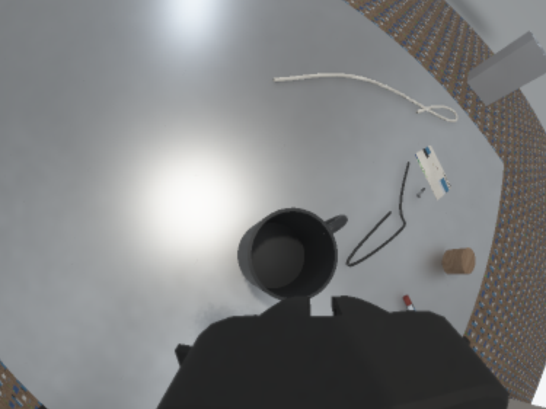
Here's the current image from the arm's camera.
Q1. Which is at a greater distance from the camera, the surface at (143, 93) or the card near (433, 172)?
A1. The card near (433, 172).

Q2. How far away from the viewer does the mug near (290, 253) sit?
A2. 11.2 in.

Q3. How far into the scene is the cylinder near (459, 261), counting from the camera?
A3. 12.1 in.

Q4. Find which of the surface at (503, 191) and the surface at (303, 188) lies farther from the camera.
A4. The surface at (503, 191).

Q5. Need depth of the surface at (184, 85) from the camera.
A5. 11.7 in.

Q6. What's the camera-distance offset of the surface at (176, 28) beyond the surface at (48, 93)?
A6. 2.5 in.

